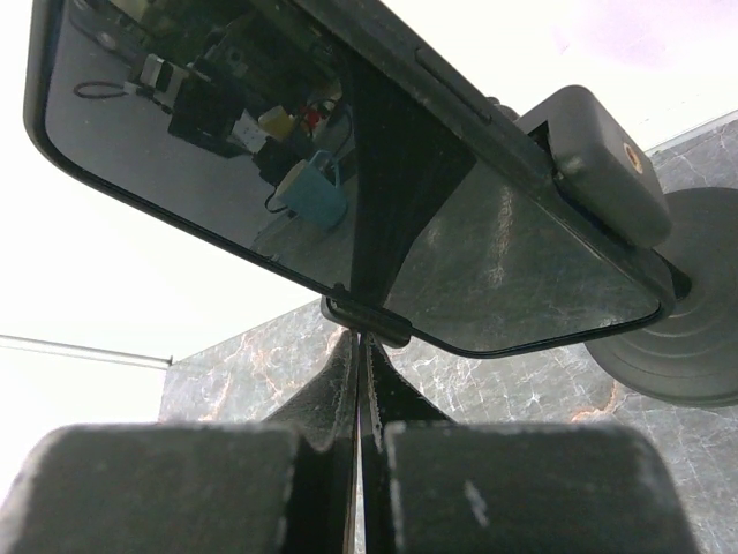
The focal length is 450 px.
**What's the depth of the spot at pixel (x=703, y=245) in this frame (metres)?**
approximately 0.224 metres

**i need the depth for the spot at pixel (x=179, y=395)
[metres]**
approximately 0.827 metres

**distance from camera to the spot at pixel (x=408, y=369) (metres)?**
approximately 0.382 metres

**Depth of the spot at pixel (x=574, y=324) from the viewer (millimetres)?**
approximately 146 millimetres

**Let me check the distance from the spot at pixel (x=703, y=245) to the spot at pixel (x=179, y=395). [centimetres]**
approximately 82.6 centimetres

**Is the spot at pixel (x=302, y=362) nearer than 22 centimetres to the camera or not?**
no

